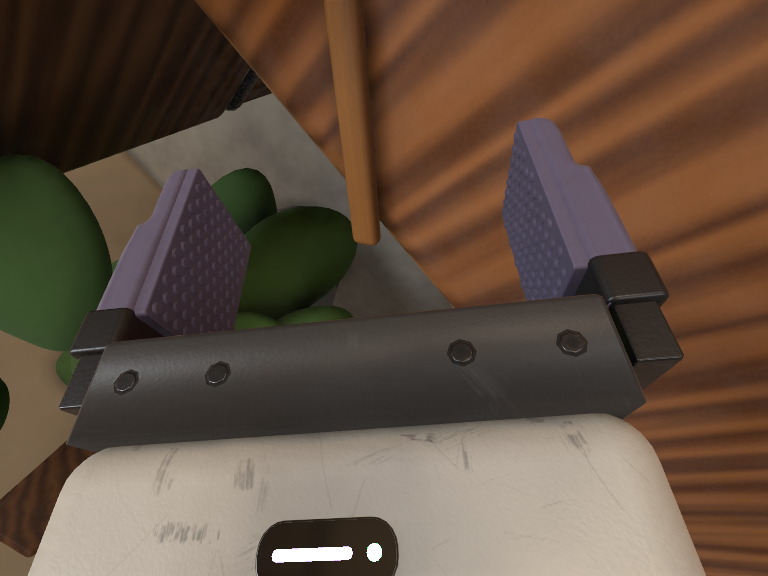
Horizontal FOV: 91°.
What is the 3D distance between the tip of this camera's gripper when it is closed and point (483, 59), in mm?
140

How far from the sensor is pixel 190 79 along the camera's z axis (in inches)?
18.97

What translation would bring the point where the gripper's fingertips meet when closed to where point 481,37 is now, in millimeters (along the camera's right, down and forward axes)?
(59, -103, 77)

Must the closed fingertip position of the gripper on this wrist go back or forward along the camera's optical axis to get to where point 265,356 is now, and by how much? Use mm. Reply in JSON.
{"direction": "back", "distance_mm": 59}

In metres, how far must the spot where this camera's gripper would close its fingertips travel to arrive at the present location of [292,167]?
1.22

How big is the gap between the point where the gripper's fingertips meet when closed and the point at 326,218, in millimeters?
441

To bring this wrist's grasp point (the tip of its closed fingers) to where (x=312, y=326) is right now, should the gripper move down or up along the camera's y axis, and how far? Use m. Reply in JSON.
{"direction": "down", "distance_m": 0.039}

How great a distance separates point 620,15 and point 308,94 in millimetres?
181

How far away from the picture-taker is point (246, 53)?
0.855 ft

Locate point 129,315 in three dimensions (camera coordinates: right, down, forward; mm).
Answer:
(-58, 6, 87)

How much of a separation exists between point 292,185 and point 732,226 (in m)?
1.24

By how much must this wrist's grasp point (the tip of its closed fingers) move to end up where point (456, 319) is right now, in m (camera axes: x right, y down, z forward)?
(0.020, 0.037, -0.060)

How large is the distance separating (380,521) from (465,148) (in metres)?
0.23

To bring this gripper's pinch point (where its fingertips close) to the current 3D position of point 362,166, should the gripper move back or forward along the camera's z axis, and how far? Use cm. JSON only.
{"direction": "forward", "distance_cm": 13.3}

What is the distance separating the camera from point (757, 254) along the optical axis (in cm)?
21.5

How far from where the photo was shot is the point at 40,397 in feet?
3.47

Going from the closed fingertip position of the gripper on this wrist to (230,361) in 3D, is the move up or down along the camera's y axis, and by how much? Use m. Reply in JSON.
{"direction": "down", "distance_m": 0.045}

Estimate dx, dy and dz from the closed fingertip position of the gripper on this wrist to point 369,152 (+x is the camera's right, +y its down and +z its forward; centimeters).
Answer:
(-0.3, -5.9, 12.8)

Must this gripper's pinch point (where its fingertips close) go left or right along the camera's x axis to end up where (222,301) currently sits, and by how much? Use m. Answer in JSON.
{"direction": "left", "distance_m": 0.044}

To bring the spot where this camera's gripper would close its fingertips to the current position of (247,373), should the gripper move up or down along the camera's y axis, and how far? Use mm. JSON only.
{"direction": "down", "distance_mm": 47}
